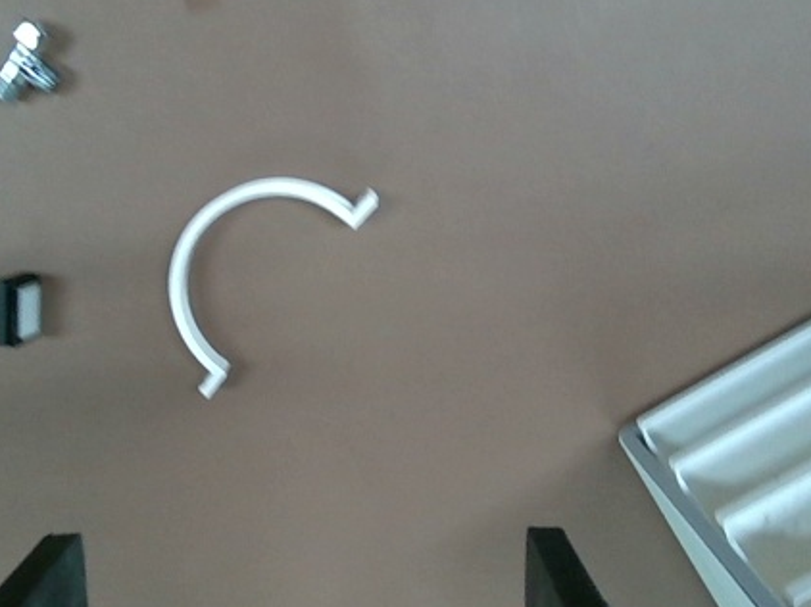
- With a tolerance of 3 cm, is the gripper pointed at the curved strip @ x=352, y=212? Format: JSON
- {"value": false}
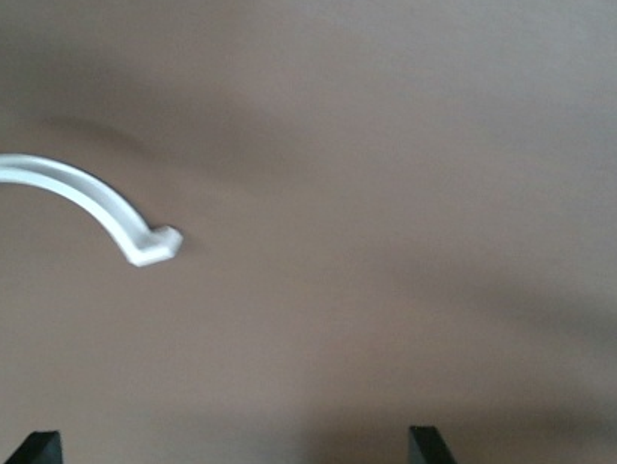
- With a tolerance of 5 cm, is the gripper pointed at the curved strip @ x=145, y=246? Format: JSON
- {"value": false}
